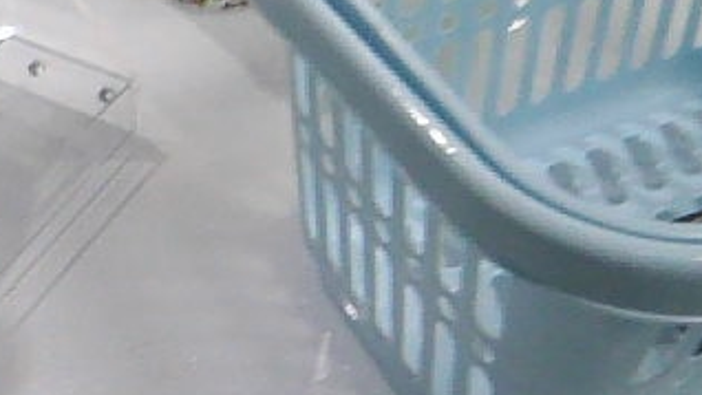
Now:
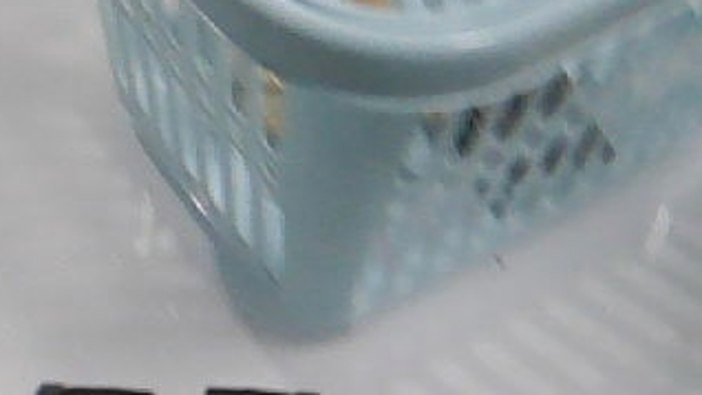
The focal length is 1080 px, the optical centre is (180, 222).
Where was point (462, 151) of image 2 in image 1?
[699, 343]
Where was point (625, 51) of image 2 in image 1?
out of view
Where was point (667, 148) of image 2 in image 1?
out of view
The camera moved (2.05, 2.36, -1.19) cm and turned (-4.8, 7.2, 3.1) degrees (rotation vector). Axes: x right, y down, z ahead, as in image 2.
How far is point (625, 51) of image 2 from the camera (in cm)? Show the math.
Match in image 1: out of view, so can't triangulate
Depth by eye ≈ 35.6 cm
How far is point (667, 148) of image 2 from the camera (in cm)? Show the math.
Match in image 1: out of view, so can't triangulate
Depth by eye ≈ 47.1 cm
